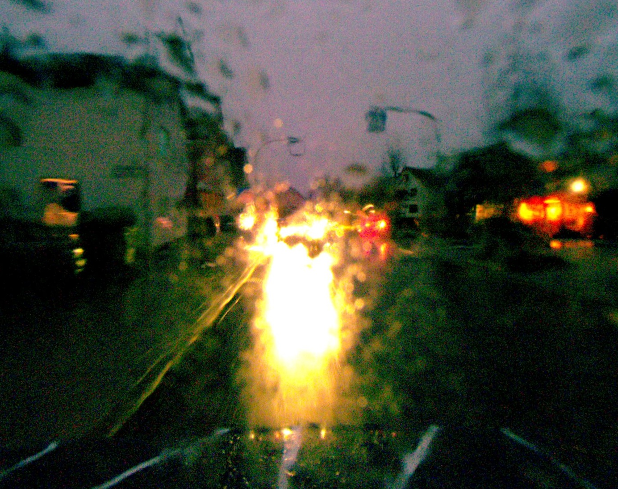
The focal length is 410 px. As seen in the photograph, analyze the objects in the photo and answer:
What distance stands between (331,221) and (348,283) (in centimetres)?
3886

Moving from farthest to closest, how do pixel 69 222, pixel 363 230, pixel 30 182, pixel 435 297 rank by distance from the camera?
pixel 363 230 > pixel 30 182 > pixel 69 222 > pixel 435 297

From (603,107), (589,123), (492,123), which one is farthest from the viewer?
(603,107)

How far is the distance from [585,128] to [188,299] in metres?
42.3

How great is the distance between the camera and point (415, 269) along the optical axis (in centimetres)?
1255

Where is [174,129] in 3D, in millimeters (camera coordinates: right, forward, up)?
(-6521, 19124, 5543)

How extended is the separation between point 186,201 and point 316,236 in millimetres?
8340

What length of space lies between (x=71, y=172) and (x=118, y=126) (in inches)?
94.5

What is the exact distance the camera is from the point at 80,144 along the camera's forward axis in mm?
14435

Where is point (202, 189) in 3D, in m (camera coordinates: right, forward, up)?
(-7.29, 27.02, 3.74)

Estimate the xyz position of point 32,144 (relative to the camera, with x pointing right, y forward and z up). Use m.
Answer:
(-10.04, 14.22, 3.62)

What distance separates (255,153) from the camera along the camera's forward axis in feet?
72.3

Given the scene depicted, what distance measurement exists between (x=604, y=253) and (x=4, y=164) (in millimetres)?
22030

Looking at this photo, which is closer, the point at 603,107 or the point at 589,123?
the point at 589,123

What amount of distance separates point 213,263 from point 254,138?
11379 mm

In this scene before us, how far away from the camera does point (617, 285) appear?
9.22 metres

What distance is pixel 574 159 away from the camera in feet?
124

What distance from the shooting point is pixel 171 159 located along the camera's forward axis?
18192 millimetres

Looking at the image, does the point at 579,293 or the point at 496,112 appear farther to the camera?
the point at 496,112

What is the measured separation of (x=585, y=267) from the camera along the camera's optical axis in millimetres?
12009

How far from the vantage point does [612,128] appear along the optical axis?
121 feet

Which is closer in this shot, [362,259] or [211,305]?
[211,305]

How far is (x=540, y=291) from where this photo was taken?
29.5 ft
